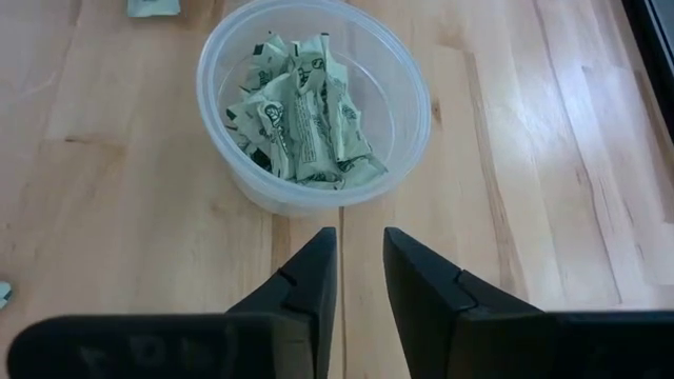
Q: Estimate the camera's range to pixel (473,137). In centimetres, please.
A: 28.0 cm
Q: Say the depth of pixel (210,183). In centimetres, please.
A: 21.1 cm
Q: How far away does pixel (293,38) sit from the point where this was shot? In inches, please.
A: 6.9 in
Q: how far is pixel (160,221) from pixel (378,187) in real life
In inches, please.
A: 5.1 in
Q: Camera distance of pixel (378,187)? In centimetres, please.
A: 14.6 cm
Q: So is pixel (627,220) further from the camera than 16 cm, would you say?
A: yes
